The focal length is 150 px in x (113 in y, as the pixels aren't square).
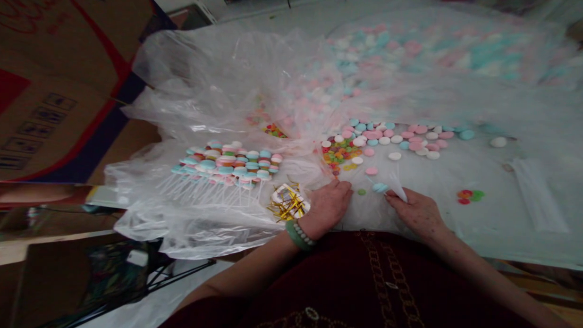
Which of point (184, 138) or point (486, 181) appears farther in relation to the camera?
point (184, 138)

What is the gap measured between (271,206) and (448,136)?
0.466 meters

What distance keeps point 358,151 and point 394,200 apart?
169 mm

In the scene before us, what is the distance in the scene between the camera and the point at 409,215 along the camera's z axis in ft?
0.691

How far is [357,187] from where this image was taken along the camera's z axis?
32.8cm

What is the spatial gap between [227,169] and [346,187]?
10.43 inches

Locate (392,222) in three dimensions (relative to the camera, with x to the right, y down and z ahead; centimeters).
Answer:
(19.5, 15.2, 26.3)

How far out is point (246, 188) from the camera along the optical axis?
0.418 m

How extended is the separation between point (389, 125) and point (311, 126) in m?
0.192

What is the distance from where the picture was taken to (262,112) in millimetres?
496

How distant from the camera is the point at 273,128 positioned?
46.3 centimetres

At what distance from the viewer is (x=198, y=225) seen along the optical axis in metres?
0.386

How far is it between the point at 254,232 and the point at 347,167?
28.0cm

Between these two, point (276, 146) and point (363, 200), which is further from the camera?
point (276, 146)

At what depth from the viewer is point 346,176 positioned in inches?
13.70

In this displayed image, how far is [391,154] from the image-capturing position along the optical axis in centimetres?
31.0

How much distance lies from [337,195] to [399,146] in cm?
22.2

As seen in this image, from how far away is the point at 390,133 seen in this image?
0.332 metres

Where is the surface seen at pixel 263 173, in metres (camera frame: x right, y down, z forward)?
(-0.065, 0.030, 0.392)

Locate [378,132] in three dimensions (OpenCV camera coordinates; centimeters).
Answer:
(21.0, -10.2, 33.6)
